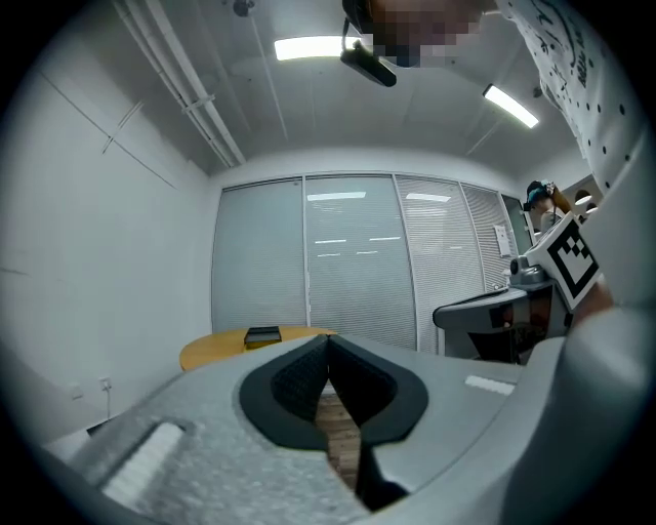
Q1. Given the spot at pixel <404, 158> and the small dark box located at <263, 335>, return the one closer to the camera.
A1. the small dark box located at <263, 335>

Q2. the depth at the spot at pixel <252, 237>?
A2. approx. 1.60 meters

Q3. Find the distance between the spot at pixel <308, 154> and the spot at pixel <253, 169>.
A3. approx. 0.75 meters

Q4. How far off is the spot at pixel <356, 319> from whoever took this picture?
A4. approx. 1.45 meters

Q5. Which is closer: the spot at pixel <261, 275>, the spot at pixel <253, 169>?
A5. the spot at pixel <261, 275>

